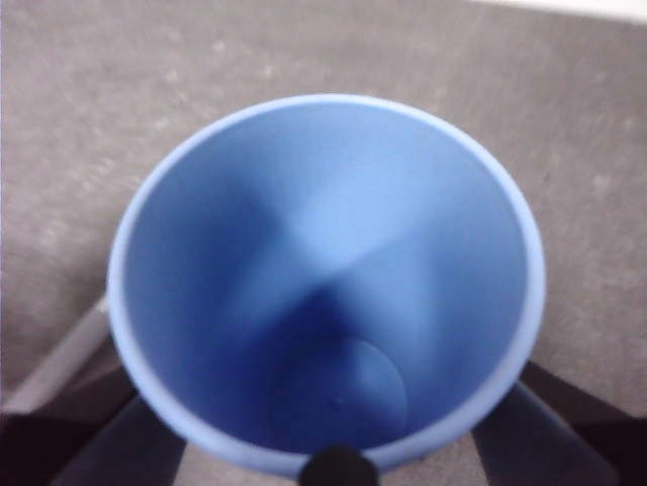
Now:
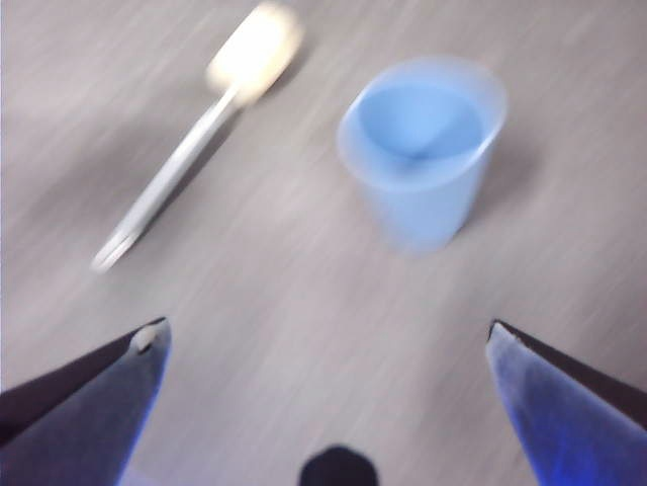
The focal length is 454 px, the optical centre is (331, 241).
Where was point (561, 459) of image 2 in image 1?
on the gripper
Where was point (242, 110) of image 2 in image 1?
hidden
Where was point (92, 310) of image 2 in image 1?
out of view
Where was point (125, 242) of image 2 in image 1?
out of view
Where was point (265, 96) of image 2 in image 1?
hidden
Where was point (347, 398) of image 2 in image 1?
out of view
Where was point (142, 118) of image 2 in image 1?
[45, 256]
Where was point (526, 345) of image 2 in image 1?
on the gripper
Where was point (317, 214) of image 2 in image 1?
hidden
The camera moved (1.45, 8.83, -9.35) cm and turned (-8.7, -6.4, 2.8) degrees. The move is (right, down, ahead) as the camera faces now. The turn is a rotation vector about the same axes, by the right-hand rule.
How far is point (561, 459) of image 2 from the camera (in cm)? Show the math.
Same point in image 1: it moves with the camera, so can't triangulate
Depth by eye: about 7.6 cm
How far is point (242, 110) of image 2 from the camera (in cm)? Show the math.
Same point in image 1: hidden, so can't triangulate
Depth by eye: about 43.2 cm
